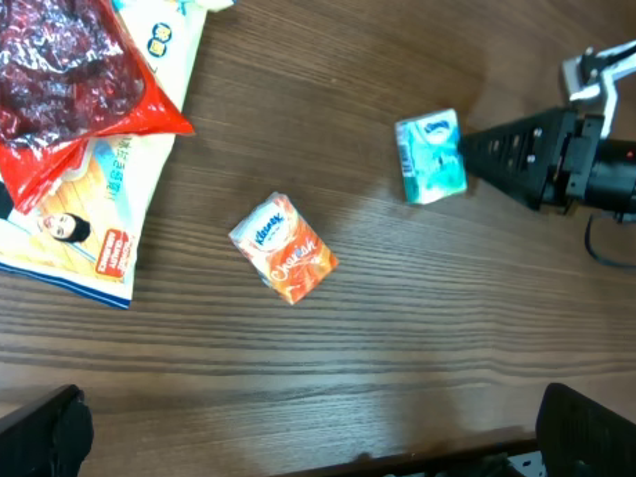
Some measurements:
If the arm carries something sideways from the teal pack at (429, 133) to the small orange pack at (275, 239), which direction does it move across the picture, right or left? left
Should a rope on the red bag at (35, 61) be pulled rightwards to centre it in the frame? yes
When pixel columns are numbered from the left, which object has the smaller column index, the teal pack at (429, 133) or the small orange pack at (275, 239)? the small orange pack
